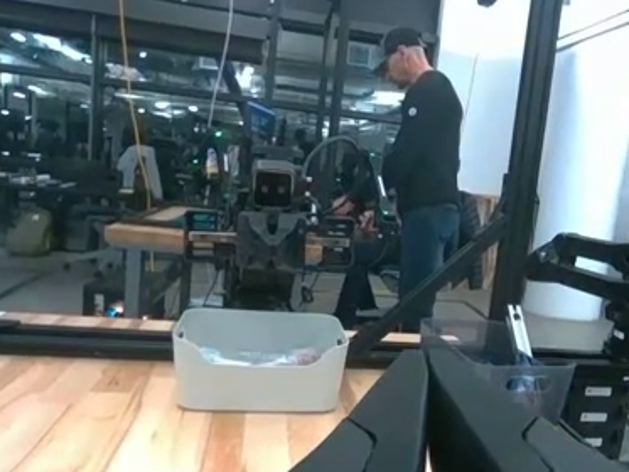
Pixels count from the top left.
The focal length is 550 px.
If you measured straight from the gray bin at pixel (263, 376) to the point at (606, 22) with a ruler, what would you get (meters)?

4.04m

Identify whichever of the point at (120, 184) and the point at (301, 391) lies farther from the camera.

the point at (120, 184)

Which one's further back, the point at (21, 265) or the gray bin at pixel (263, 376)?

the point at (21, 265)

Depth of the point at (547, 305) from the viewer (meters)?

4.38m

I'd like the distance from the camera to the point at (606, 22). I need it in meters.

3.65m

